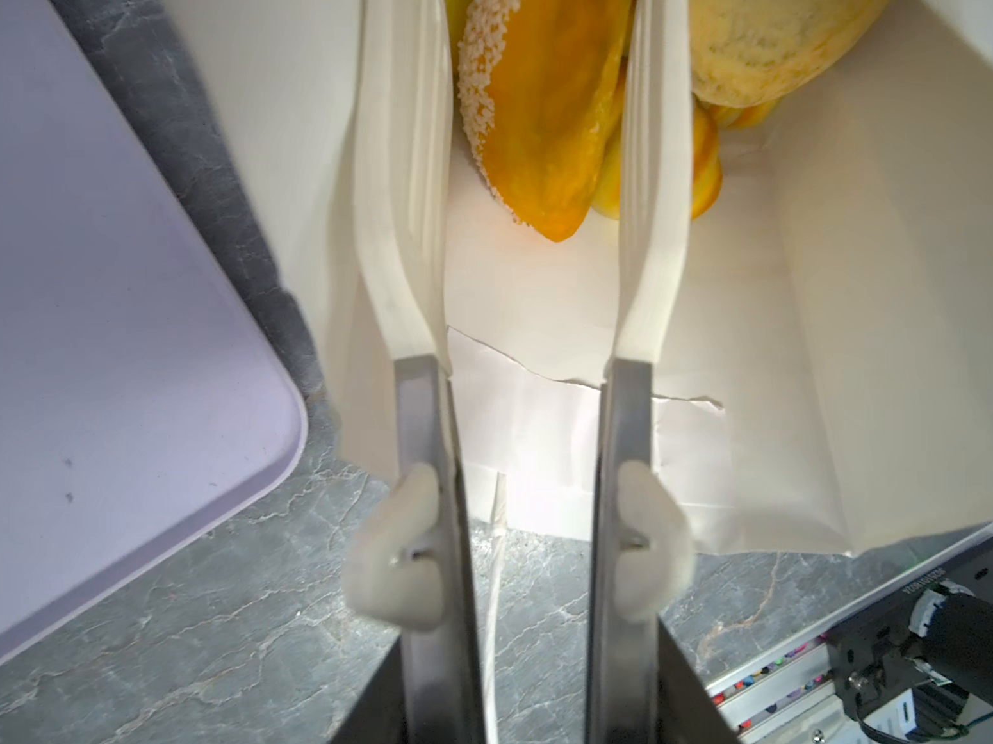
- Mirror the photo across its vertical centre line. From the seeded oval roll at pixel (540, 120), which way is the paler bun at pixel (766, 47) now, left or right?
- Left.
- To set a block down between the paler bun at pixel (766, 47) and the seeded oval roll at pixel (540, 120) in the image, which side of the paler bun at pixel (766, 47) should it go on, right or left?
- Left.
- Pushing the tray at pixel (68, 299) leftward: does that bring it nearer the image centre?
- No.
